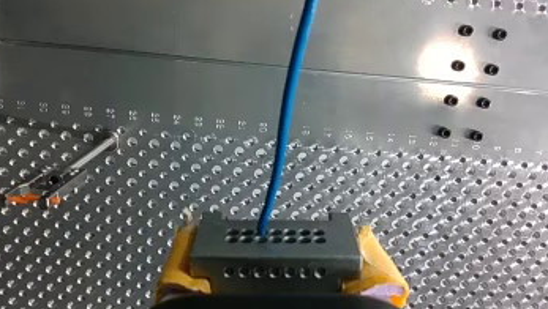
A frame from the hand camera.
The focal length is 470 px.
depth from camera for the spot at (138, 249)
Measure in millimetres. 472 millimetres
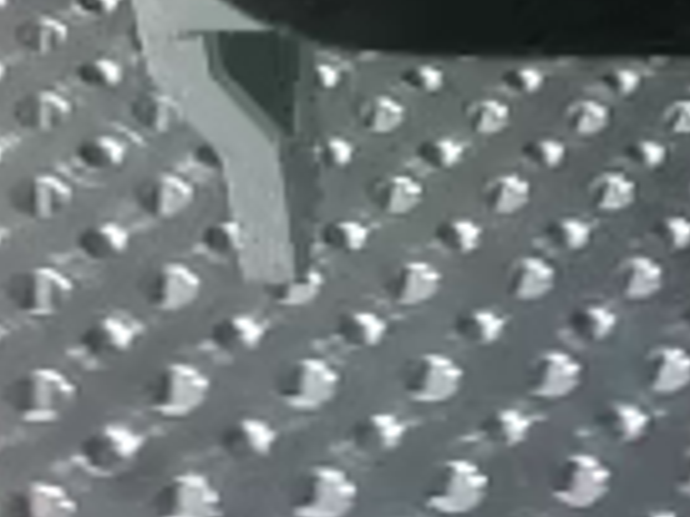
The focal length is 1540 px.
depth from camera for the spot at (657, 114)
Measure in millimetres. 294 millimetres
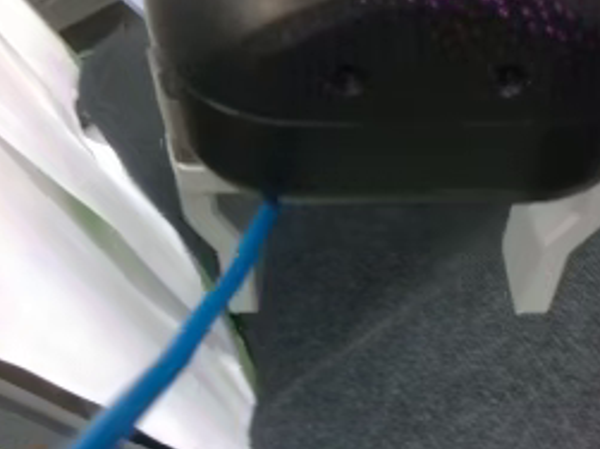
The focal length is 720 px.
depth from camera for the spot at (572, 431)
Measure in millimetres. 478 millimetres
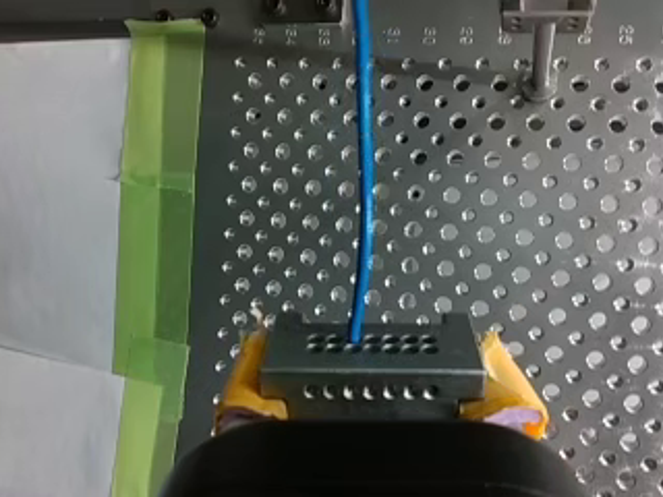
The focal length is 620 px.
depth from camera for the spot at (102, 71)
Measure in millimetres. 403 millimetres
